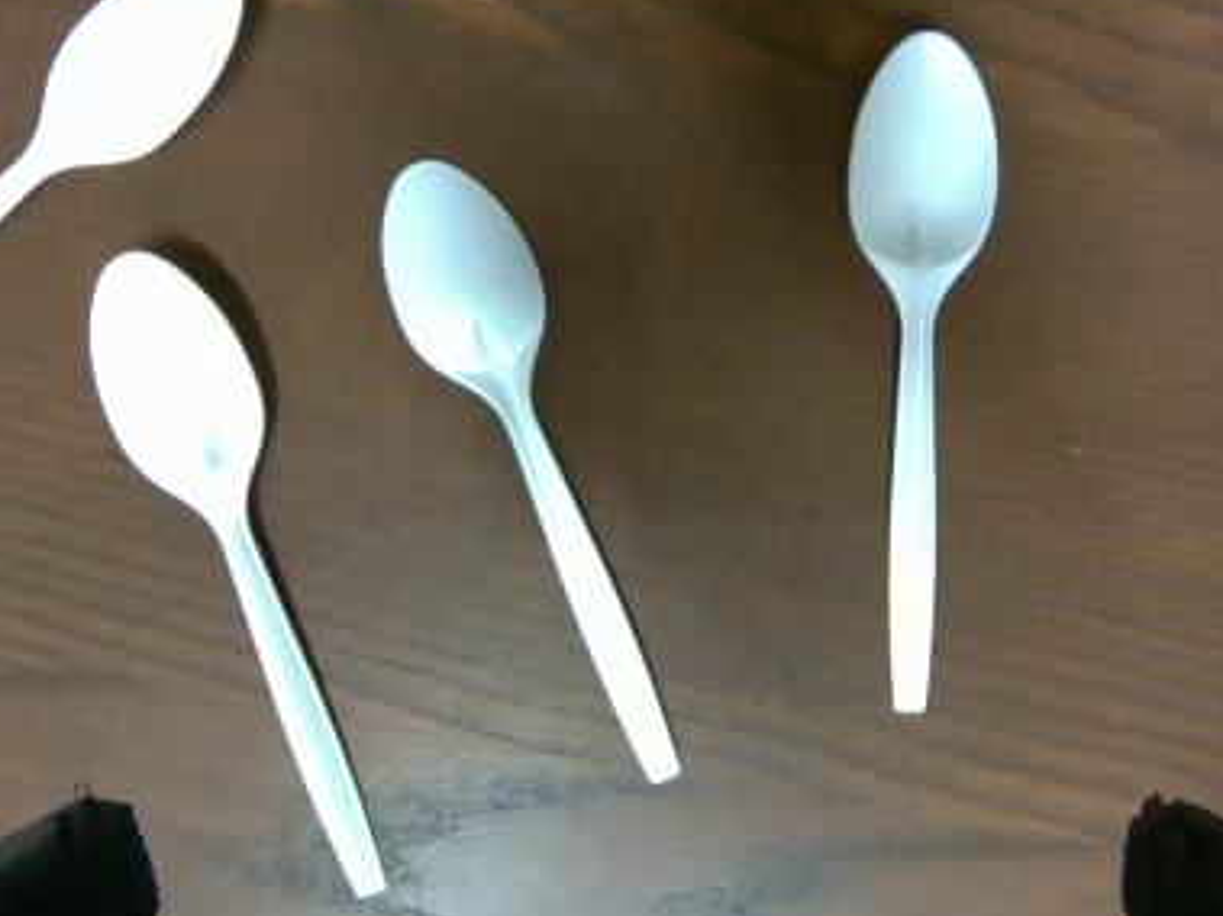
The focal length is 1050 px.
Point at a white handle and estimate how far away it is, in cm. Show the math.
Pixel: (288, 678)
Edge pixels: (228, 526), (374, 891)
Size in pixels = √((374 − 228)² + (891 − 526)²) = 393 px
True size ≈ 9.9 cm
Distance from the camera = focal length × true size ÷ size in pixels = 1050 × 9.9 ÷ 393 = 26.5 cm
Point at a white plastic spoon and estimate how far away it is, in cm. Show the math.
Pixel: (921, 185)
Edge pixels: (922, 33), (922, 711)
Size in pixels = 711 − 33 = 678 px
True size ≈ 17.0 cm
Distance from the camera = focal length × true size ÷ size in pixels = 1050 × 17.0 ÷ 678 = 26.3 cm
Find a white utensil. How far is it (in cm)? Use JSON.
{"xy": [153, 37], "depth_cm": 26.0}
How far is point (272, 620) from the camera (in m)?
0.264
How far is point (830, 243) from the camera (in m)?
0.271
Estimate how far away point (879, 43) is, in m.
0.273
